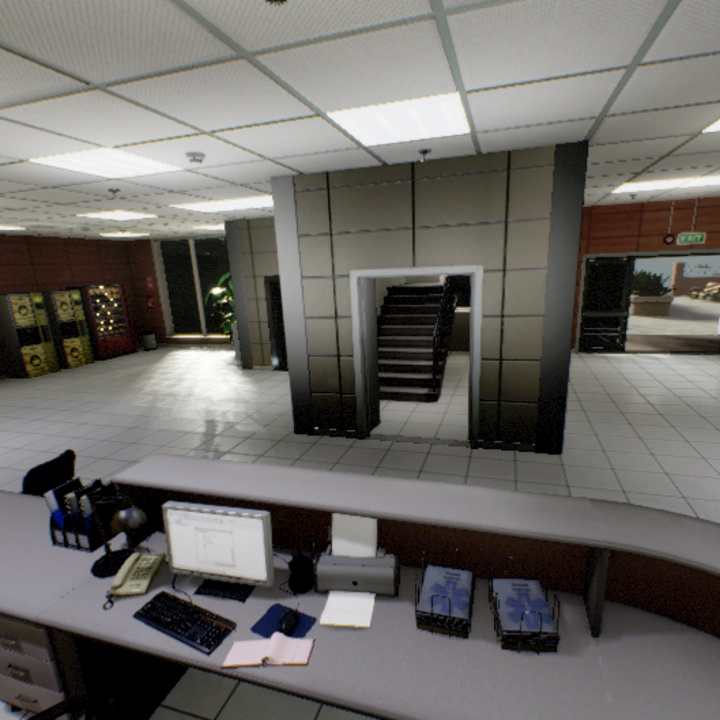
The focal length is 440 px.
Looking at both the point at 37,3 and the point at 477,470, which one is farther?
the point at 477,470

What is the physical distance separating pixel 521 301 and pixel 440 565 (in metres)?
3.52

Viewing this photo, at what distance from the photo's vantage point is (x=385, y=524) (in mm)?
2071

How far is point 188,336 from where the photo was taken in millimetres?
13839

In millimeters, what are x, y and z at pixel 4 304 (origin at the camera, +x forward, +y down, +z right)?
(10047, -1210, -7952)

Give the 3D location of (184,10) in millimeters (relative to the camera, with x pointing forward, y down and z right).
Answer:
(2001, -1495, -752)

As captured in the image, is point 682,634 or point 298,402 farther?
point 298,402

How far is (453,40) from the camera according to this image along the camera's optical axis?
2304 millimetres

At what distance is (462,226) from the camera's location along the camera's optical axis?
15.9 feet

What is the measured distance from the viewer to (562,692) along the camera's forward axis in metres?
1.40

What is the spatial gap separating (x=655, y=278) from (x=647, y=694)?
24.4 meters

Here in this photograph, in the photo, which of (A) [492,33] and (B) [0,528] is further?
(B) [0,528]

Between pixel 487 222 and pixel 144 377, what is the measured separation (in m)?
8.36

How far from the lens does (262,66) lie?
8.35ft

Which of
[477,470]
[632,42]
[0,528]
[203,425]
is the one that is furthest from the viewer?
[203,425]

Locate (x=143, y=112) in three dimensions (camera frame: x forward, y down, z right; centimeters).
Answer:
(314, -168, -148)

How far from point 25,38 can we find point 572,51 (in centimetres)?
273

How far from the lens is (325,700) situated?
4.70ft

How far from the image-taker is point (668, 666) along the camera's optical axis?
1475 mm

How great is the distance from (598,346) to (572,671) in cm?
1042

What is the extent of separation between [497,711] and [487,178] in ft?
15.1

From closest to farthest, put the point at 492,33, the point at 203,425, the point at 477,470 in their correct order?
the point at 492,33
the point at 477,470
the point at 203,425

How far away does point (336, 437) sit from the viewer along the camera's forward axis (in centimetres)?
585
